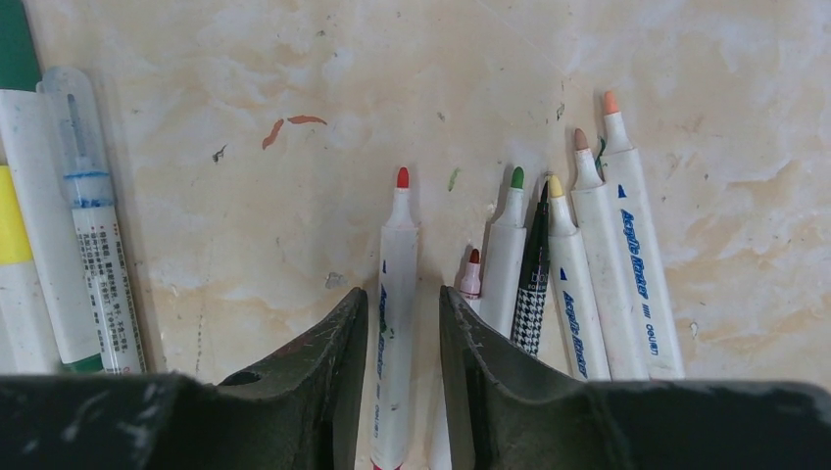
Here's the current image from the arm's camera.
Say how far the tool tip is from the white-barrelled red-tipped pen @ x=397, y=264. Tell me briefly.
The white-barrelled red-tipped pen @ x=397, y=264 is located 0.5 in from the end effector's fingertips.

